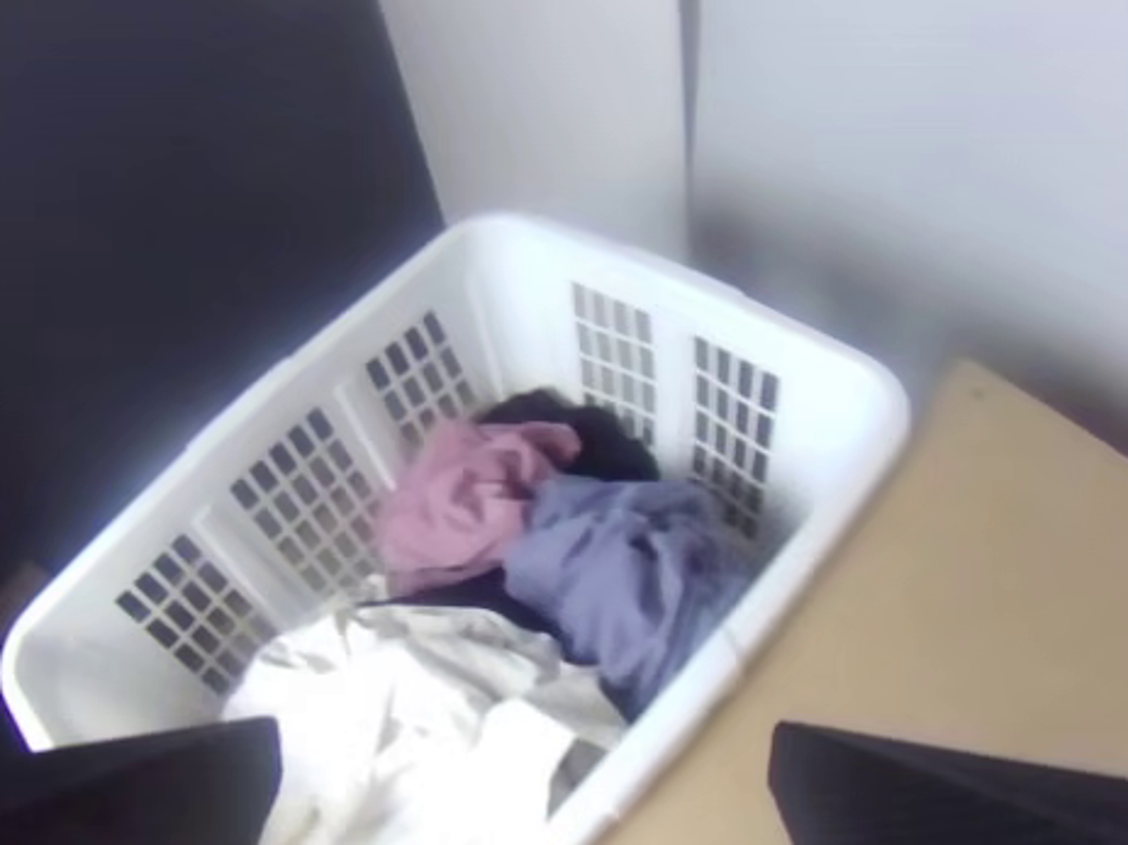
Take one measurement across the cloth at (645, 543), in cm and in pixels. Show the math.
Physical size ≈ 14.6 cm
Endpoints: (558, 631), (699, 490)
Apparent size = √((699 − 558)² + (631 − 490)²) = 199 px
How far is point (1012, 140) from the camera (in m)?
0.552
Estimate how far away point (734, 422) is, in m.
0.632
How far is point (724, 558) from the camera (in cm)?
55.3
